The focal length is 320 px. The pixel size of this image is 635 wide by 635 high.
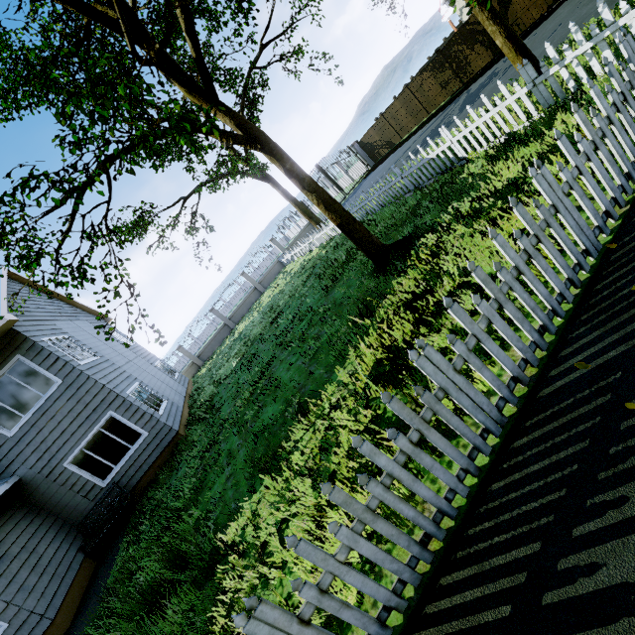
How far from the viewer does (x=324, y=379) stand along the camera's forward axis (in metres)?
5.38

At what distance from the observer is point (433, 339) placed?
3.97m

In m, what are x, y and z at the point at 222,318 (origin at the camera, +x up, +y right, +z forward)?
(-0.10, -6.65, 22.30)

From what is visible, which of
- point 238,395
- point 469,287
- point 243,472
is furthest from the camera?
point 238,395

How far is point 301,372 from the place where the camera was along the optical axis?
21.8 feet

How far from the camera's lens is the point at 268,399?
7.08 metres

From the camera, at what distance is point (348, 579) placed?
7.09ft

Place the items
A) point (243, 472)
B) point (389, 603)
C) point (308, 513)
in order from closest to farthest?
point (389, 603)
point (308, 513)
point (243, 472)

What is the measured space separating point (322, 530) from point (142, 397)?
10.5 metres

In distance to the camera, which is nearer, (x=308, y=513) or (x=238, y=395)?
(x=308, y=513)

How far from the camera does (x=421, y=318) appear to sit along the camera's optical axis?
4441mm

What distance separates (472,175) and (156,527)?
34.5 feet

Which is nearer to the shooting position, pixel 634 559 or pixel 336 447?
pixel 634 559

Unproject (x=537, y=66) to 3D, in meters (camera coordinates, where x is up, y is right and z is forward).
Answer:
(5.67, 4.97, 7.18)

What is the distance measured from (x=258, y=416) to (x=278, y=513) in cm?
292

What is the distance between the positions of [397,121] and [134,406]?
2326cm

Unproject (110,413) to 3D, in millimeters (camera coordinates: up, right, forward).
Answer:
(-3056, -6602, 10133)

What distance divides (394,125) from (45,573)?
27537 mm

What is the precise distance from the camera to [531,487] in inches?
86.7

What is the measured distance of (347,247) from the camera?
35.7ft

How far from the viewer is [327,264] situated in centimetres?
1175

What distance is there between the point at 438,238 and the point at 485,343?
338cm

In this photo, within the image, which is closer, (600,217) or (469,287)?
(600,217)
